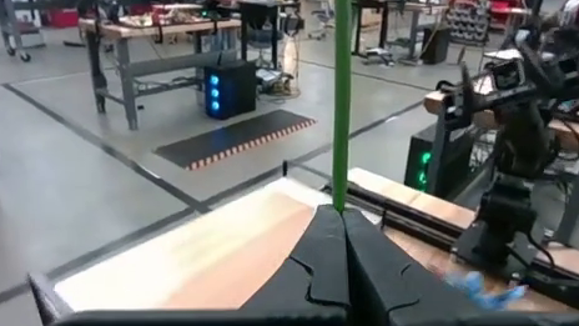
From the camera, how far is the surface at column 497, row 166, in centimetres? About 68.1cm
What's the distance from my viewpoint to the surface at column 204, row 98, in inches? About 156.9in
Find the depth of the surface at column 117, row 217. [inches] About 92.4in
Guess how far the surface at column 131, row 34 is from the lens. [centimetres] About 318.6cm
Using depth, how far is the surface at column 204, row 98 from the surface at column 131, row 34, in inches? About 38.0in
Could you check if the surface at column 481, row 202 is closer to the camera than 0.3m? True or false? False
